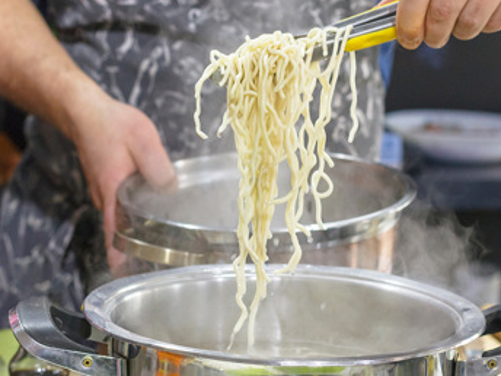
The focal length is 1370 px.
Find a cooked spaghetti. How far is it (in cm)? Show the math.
Pixel: (275, 136)
Edge pixels: (249, 346), (287, 34)
Apparent size = sqrt((287 - 249)^2 + (346 - 34)^2) = 314 px
Real size: about 23.1 cm
Depth = focal length * real size / apparent size = 1370 * 23.1 / 314 = 100.8 cm
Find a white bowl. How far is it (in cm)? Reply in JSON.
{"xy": [463, 134], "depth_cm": 193.1}
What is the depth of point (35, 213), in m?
1.316
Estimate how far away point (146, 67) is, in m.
1.242
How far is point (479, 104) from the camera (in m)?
2.198
